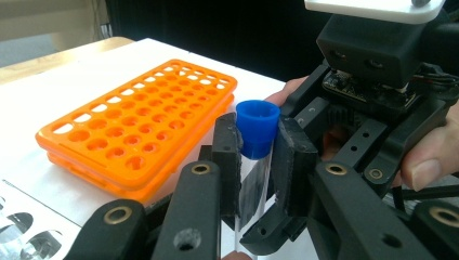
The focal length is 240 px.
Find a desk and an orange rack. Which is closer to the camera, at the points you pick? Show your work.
Desk: pixel (65, 92), depth ≈ 36.1 cm
Orange rack: pixel (135, 130), depth ≈ 24.5 cm
Comparison: 24.5 < 36.1
Closer: orange rack
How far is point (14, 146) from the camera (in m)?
0.267
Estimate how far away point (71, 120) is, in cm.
24.3
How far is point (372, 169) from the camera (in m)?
0.105
